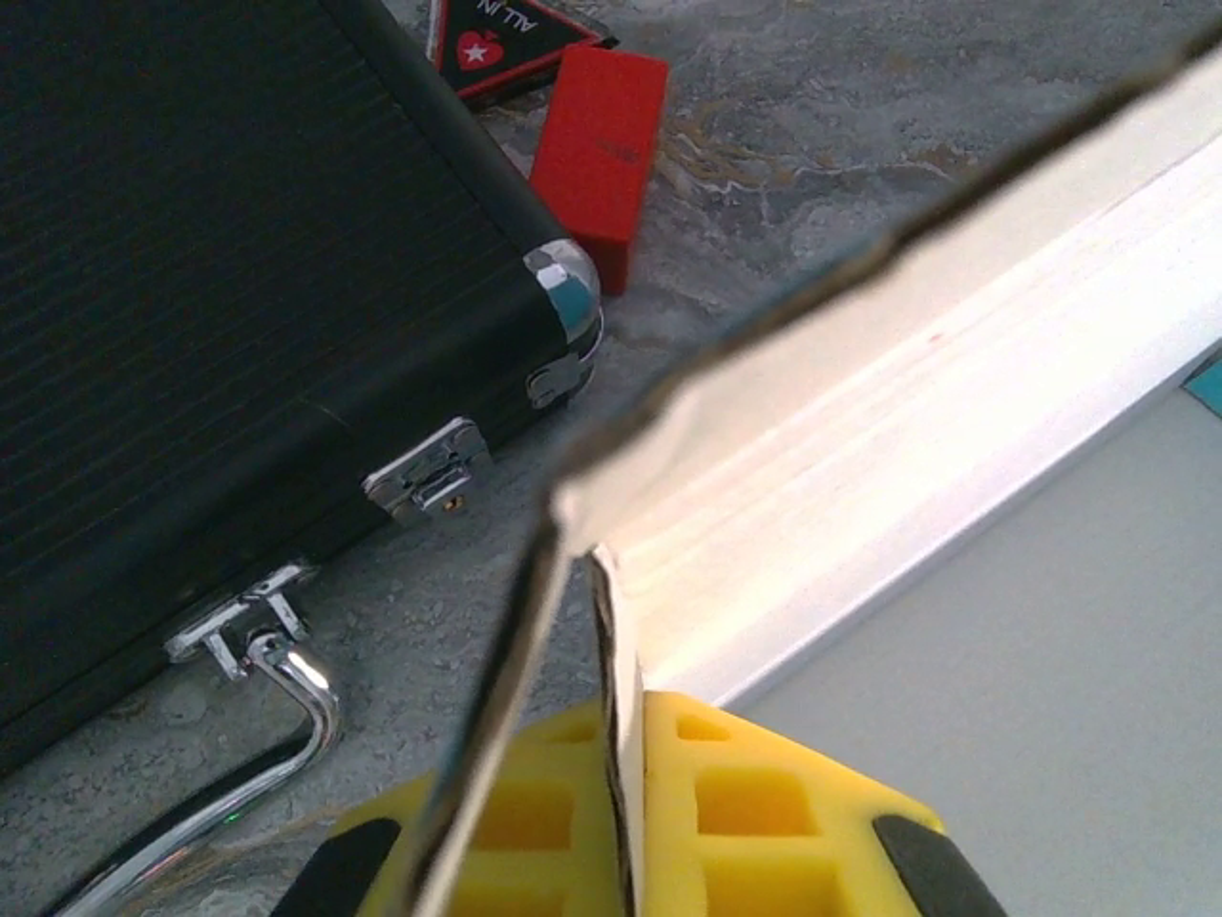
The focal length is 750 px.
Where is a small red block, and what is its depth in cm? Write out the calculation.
Location: (608, 96)
Opposite edges: (537, 155), (645, 179)
Size in pixels = √((645 - 537)² + (179 - 155)²) = 111 px
True size ≈ 2.9 cm
Distance from the camera = focal length × true size / size in pixels = 750 × 2.9 / 111 = 19.6 cm
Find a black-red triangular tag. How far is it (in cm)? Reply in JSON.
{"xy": [493, 48], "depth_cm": 23.4}
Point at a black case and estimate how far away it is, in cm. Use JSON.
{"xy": [277, 266], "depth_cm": 14.8}
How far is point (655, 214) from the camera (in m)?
0.229
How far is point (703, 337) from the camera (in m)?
0.219
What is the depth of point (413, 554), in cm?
19.8
